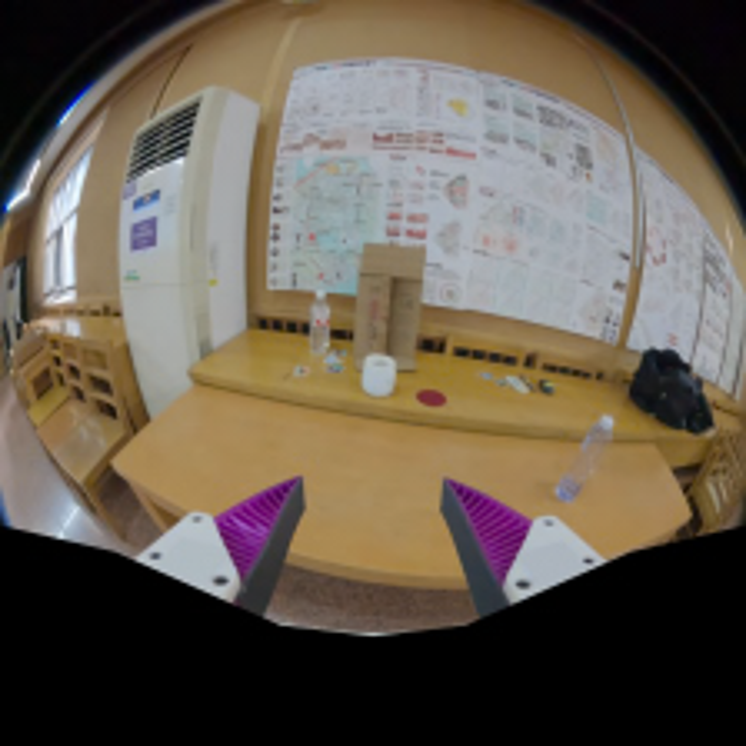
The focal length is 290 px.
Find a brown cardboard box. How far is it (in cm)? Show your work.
Position in the image: (391, 288)
Edge pixels: (356, 305), (419, 311)
Size in pixels = √((419 − 356)² + (311 − 305)²) = 63 px
Actual size ≈ 22.2 cm
Depth = focal length × actual size / size in pixels = 290 × 22.2 / 63 = 102.2 cm
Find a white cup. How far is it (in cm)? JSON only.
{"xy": [377, 371], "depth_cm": 78.2}
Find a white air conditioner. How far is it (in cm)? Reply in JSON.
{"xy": [184, 198], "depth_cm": 67.4}
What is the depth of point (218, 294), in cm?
98.2
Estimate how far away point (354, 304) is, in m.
1.197
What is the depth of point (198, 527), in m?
0.083
